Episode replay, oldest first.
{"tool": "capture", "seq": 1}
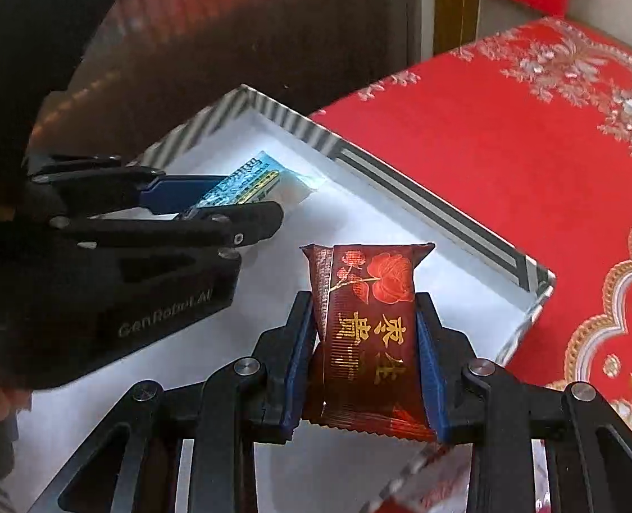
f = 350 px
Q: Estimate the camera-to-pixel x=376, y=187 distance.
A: Around 17.0 cm.
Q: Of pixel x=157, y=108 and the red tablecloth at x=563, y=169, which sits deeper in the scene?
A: Pixel x=157, y=108.
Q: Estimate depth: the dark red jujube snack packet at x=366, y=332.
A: Around 10.7 cm.
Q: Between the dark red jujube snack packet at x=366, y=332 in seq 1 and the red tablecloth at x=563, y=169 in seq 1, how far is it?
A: Around 18.1 cm.
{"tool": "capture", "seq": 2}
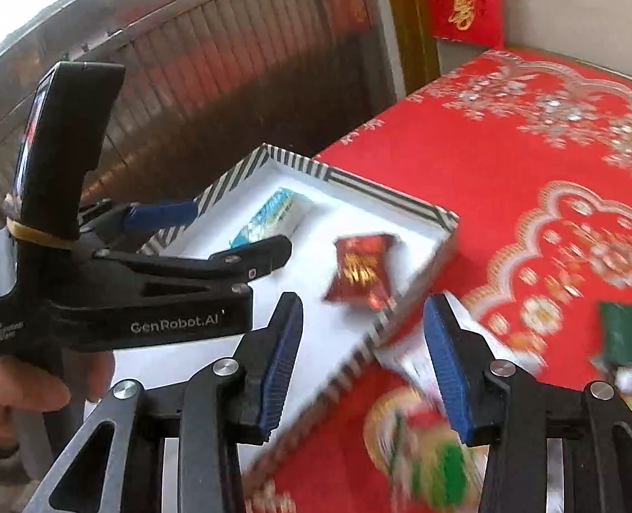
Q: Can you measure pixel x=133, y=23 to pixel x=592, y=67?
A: Around 66.4 cm.
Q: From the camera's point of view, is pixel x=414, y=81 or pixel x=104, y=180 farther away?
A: Pixel x=414, y=81.
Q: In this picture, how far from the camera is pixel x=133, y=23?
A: Around 31.8 cm.
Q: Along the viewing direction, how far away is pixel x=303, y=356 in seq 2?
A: Around 22.8 cm.
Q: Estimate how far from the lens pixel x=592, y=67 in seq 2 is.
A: Around 34.4 cm.
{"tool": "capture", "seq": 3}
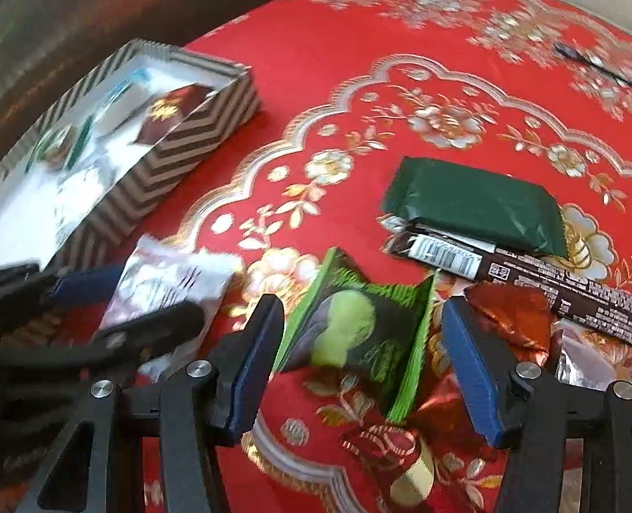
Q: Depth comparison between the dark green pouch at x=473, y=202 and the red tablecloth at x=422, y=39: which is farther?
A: The red tablecloth.
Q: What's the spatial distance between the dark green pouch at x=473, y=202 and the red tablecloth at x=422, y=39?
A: Around 19.4 cm.
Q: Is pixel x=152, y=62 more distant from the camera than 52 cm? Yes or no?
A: No.
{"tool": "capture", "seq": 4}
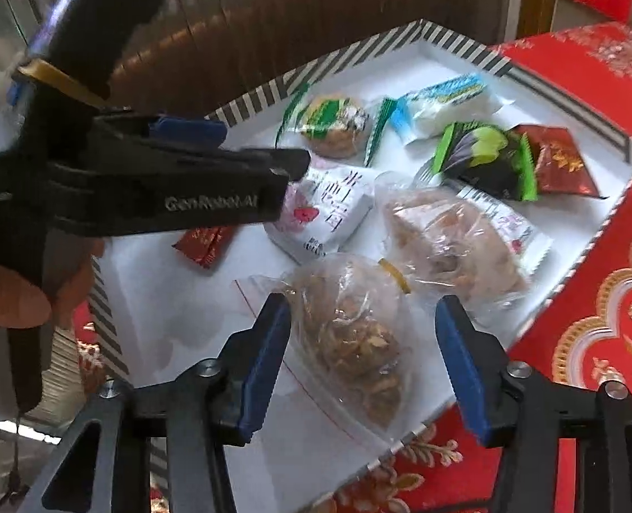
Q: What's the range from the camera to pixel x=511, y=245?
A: Around 15.2 cm.
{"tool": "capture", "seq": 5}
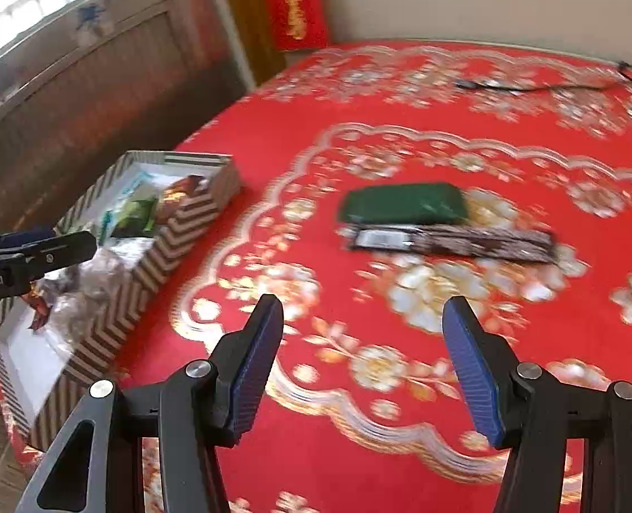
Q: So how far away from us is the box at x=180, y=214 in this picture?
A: Around 27.7 cm.
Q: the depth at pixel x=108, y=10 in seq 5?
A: Around 41.8 cm.
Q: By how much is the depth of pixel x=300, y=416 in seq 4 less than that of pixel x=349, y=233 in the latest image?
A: 10.8 cm.
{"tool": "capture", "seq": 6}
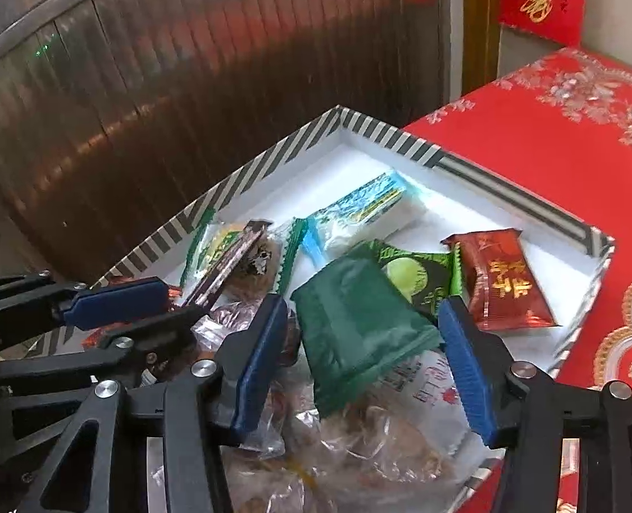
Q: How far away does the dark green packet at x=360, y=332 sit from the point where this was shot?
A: Around 12.7 cm.
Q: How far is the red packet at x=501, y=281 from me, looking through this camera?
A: Around 15.1 cm.
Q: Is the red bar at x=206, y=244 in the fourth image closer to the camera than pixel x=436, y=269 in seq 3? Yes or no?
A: No.
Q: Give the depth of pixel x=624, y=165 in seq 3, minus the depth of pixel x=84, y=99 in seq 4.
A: 8.7 cm.
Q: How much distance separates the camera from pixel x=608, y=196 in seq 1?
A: Around 16.3 cm.
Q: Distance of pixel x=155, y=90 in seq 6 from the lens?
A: Around 31.9 cm.
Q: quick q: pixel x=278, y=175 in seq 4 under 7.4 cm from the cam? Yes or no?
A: No.
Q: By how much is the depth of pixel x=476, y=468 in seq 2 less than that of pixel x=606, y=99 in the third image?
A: 5.6 cm.
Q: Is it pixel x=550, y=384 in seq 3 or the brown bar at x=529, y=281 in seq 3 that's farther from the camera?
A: The brown bar at x=529, y=281 in seq 3.
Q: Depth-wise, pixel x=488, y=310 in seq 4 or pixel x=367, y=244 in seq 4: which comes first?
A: Pixel x=488, y=310 in seq 4.
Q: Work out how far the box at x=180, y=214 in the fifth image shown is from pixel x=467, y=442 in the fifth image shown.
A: Around 26.4 cm.
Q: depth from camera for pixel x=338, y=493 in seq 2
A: Around 16.8 cm.
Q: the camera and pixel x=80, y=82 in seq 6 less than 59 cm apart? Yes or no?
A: Yes.
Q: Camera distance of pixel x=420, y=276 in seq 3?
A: Around 15.8 cm.
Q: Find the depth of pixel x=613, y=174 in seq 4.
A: Around 16.8 cm.
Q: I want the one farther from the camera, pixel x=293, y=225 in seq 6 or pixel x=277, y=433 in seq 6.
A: Pixel x=293, y=225 in seq 6.
